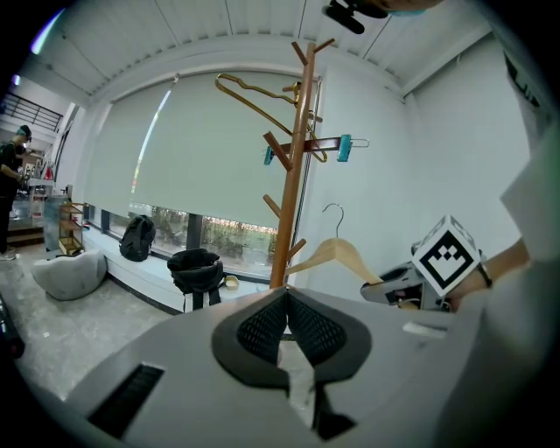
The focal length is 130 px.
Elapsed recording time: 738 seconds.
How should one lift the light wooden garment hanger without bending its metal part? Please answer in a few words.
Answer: Grip its wooden body.
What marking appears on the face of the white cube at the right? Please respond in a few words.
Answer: A black-and-white square pattern.
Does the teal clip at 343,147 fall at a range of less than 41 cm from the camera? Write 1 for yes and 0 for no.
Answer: 1
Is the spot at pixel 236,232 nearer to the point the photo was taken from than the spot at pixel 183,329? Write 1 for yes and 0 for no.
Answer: 0
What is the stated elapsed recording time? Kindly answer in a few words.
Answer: 738 seconds.
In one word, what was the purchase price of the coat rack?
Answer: Unknown.
